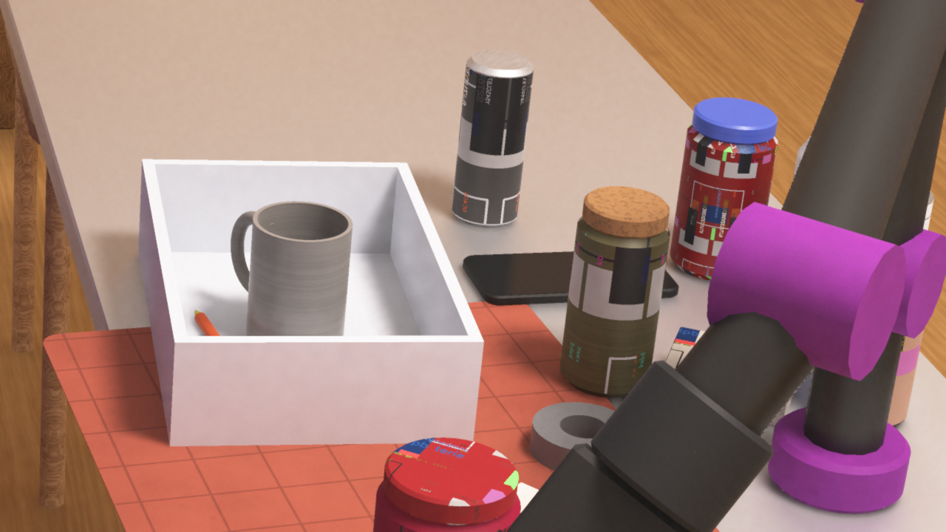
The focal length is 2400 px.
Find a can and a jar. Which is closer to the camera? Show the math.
Can: at (492, 138), depth ~ 187.7 cm
Jar: at (615, 290), depth ~ 162.4 cm
Comparison: 162.4 < 187.7
Closer to the camera: jar
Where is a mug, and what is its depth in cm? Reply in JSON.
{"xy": [294, 268], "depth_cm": 163.3}
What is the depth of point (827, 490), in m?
1.541
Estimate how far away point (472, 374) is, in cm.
156.5
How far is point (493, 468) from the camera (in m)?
1.318
